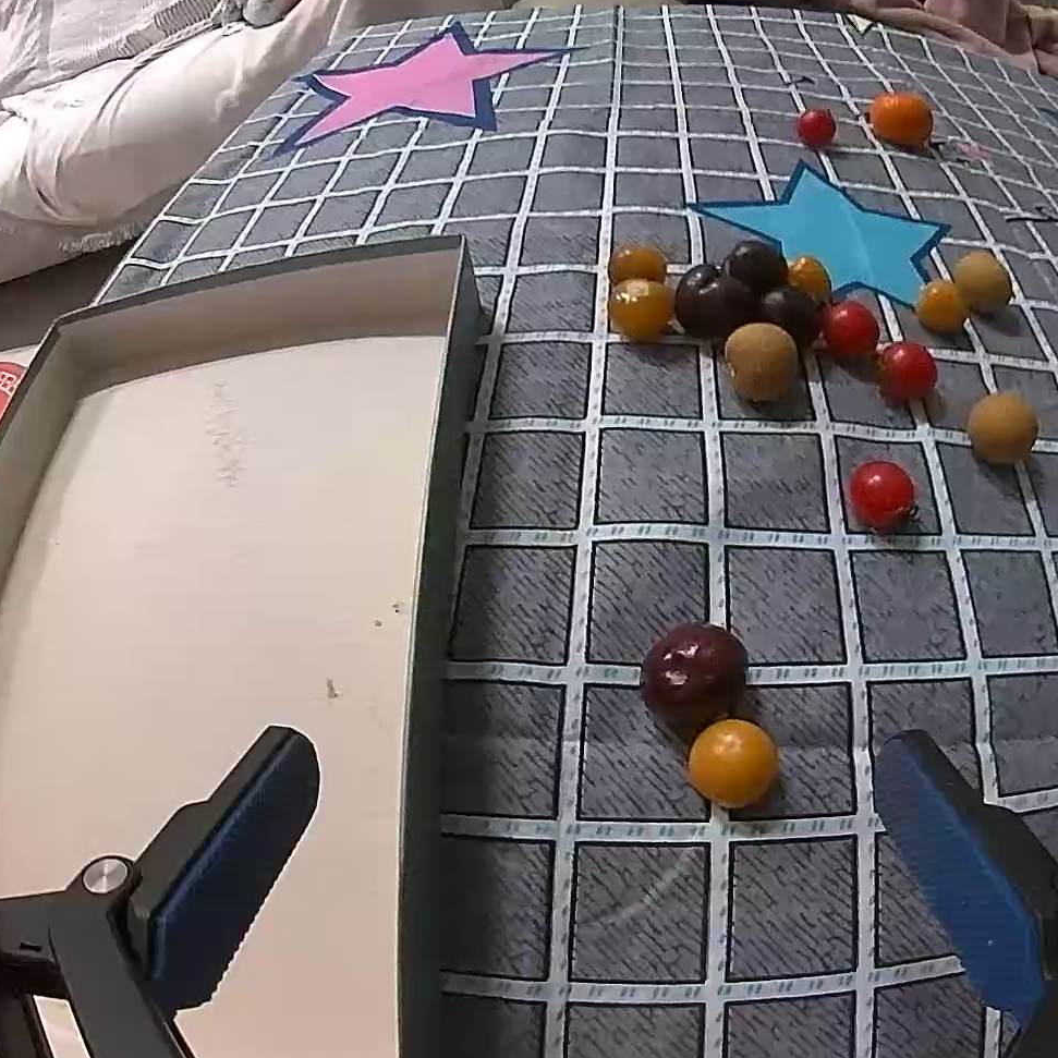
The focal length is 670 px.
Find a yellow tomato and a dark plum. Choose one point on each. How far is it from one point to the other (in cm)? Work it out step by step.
Yellow tomato: at (731, 761), depth ≈ 14.9 cm
Dark plum: at (693, 670), depth ≈ 15.7 cm
Offset in the image plane ≈ 2.2 cm
Depth offset = 15.7 − 14.9 = 0.8 cm
Straight-line distance = √(offset in the image plane² + depth offset²) = √(2.2² + 0.8²) = 2.3 cm
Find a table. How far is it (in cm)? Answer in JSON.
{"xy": [805, 938], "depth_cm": 14.1}
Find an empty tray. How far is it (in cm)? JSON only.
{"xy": [434, 558], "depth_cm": 16.9}
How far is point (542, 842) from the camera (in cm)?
15.6
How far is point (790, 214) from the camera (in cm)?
27.9
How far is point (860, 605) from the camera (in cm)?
18.4
